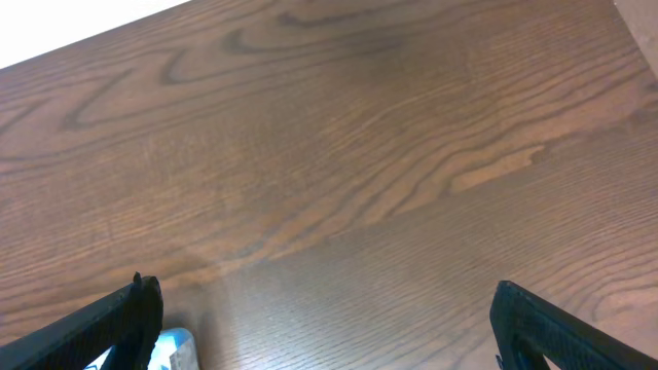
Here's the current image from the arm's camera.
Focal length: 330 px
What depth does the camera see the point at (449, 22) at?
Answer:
Maybe 41.3 cm.
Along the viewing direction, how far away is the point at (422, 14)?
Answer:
Approximately 41.6 cm.
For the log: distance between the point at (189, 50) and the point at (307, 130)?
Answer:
I'd say 18.7 cm.
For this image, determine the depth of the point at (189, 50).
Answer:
About 42.4 cm.
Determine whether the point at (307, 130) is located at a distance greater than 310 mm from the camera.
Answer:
yep
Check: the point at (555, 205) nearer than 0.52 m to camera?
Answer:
yep
